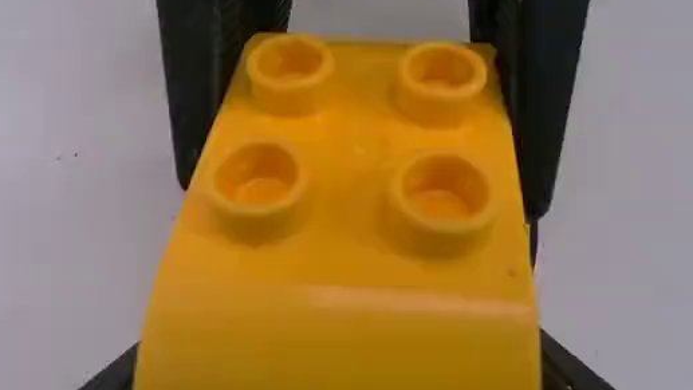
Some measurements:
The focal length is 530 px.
Question: As viewed from the wrist camera, by how much is the yellow block at pixel (343, 330) above or below the gripper's line? Report lengths in metres. Answer in a sentence.
Answer: To line the gripper up with the yellow block at pixel (343, 330) in its own frame, it must move 0.037 meters up.

